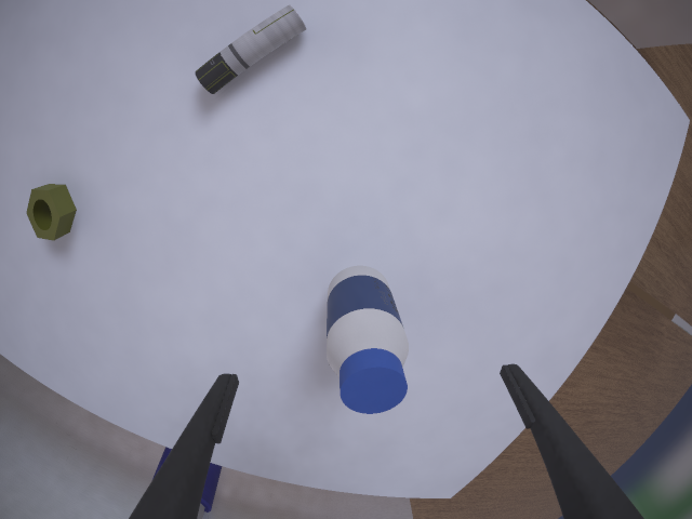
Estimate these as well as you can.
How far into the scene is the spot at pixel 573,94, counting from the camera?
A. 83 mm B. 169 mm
B

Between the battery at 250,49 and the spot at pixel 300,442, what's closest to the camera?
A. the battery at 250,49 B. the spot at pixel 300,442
A

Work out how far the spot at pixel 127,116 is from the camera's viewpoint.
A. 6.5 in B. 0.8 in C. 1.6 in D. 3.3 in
A

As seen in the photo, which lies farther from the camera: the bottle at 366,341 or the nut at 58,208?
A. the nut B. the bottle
A

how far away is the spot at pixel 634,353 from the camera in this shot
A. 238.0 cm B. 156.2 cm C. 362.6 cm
B

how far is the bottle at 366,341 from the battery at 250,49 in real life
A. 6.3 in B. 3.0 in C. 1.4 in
A

